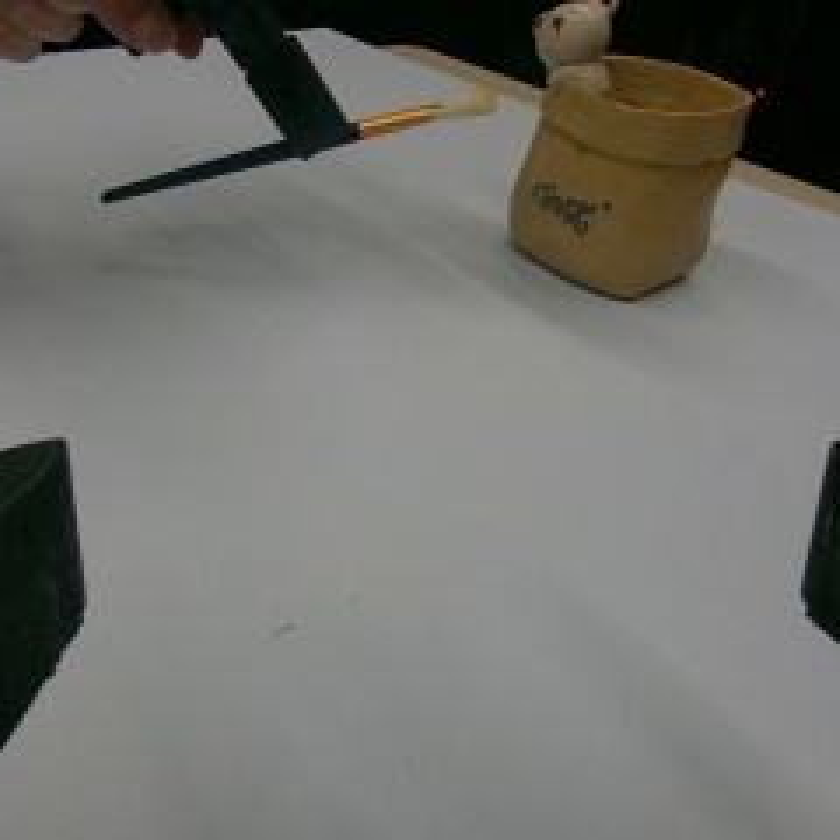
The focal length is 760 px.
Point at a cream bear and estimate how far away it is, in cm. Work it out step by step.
Pixel: (572, 54)
Opposite edges: (536, 39), (605, 45)
Size in the image = sqrt((605 - 536)^2 + (45 - 39)^2) = 69 px
Physical size ≈ 2.6 cm
Depth = focal length * physical size / size in the image = 760 * 2.6 / 69 = 28.6 cm
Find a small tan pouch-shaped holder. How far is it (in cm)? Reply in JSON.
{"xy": [631, 148], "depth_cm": 27.8}
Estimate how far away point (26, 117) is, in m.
0.447
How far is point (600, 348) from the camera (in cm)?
28.5
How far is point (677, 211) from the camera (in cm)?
29.4
